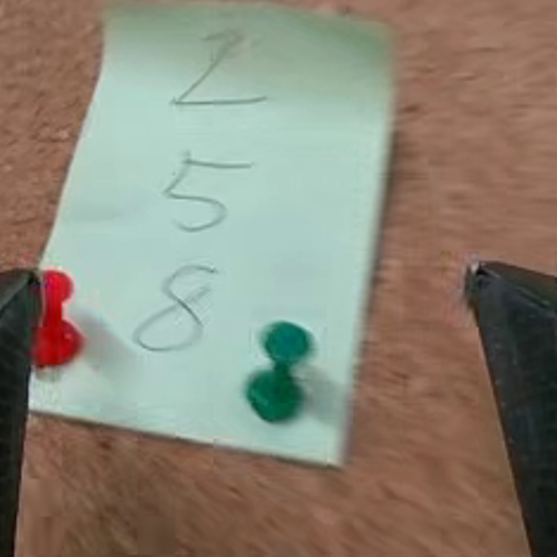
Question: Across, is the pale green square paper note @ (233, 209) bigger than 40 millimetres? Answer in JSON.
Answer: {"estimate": true}

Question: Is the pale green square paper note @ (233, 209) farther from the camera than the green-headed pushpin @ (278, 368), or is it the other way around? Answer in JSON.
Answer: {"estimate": "pale green square paper note"}

